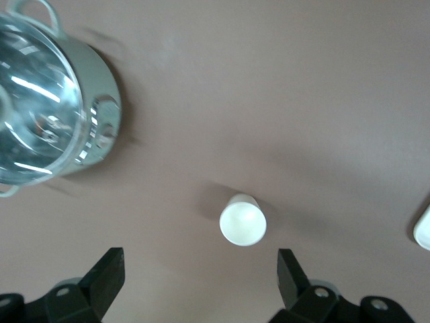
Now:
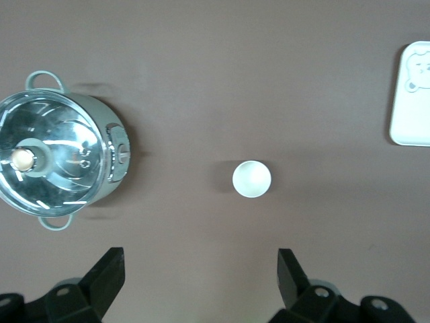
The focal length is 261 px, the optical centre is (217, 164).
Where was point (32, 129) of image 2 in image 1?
[8, 65]
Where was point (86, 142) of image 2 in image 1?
[67, 101]
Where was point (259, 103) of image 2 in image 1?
[285, 137]
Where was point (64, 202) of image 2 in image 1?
[17, 164]
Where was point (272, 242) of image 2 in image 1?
[237, 288]
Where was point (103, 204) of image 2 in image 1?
[68, 178]
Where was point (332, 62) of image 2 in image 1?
[389, 126]
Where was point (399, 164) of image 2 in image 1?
[409, 264]
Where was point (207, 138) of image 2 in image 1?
[212, 152]
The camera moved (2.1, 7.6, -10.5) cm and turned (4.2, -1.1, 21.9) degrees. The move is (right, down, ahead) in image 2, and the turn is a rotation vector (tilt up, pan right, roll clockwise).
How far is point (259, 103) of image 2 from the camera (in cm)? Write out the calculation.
Same point in image 1: (285, 137)
Lens distortion: small
Without the rotation = (285, 137) rotated by (-4.2, 1.1, -21.9) degrees = (278, 131)
Shift in y = 131 − 103 = 28 px
Pixels from centre = 131 − 164 = -33 px
Depth = (focal length × move down − pixels from centre × move ahead) / shift = (261 × 7.6 − (-33) × (-10.5)) / 28 = (1983.6 − 346.5) / 28 = 1637.1 / 28 = 58.5 cm
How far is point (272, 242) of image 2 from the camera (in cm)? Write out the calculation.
Same point in image 1: (237, 288)
Lens distortion: small
Without the rotation = (237, 288) rotated by (-4.2, 1.1, -21.9) degrees = (293, 294)
Shift in y = 294 − 242 = 52 px
Pixels from centre = 294 − 164 = 130 px
Depth = (focal length × move down − pixels from centre × move ahead) / shift = (261 × 7.6 − 130 × (-10.5)) / 52 = (1983.6 − (-1365)) / 52 = 3348.6 / 52 = 64.4 cm
